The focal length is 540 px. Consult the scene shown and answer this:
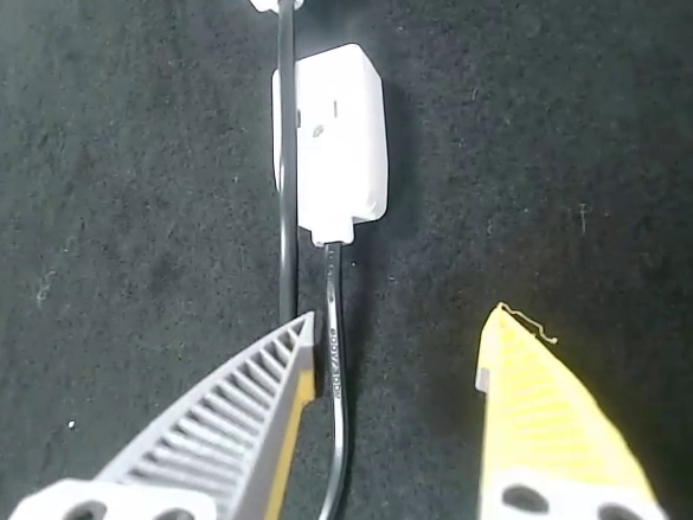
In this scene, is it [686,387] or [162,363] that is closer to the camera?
[686,387]

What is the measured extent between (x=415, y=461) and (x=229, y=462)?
7.6 cm

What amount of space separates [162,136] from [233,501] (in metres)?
0.157

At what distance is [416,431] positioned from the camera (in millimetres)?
147

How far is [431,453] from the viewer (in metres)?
0.145

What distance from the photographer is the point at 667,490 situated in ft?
0.408

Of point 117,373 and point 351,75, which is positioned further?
point 117,373

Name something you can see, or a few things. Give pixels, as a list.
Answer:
- black cable (335, 365)

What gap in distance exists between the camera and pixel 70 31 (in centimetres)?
23.2

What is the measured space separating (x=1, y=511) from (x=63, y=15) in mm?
202

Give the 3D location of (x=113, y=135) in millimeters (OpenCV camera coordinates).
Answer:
(-91, -49, 210)

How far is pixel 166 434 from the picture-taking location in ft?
0.289

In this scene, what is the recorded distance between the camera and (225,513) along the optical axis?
0.073m

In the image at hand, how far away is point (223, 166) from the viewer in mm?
188

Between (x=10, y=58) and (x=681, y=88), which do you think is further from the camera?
(x=10, y=58)

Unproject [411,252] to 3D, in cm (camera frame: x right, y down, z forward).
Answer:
(1.9, -0.2, 15.6)

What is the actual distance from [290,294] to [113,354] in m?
0.079

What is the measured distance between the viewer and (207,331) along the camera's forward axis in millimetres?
178
